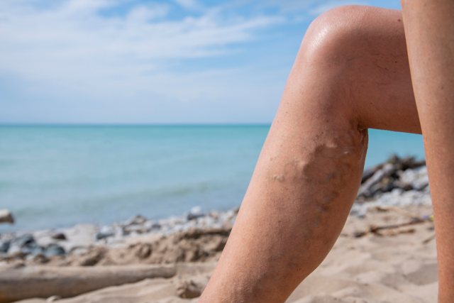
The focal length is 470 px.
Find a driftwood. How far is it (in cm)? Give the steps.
Location: (391, 226)
Opposite edges: (353, 235), (429, 218)
Size in pixels = sqrt((429 - 353)**2 + (235 - 218)**2) = 78 px
Actual size ~ 28.0 cm
Depth = focal length * actual size / size in pixels = 470 * 28.0 / 78 = 168.7 cm
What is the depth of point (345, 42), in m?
0.71
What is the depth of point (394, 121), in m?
0.71
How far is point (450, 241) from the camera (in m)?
0.60
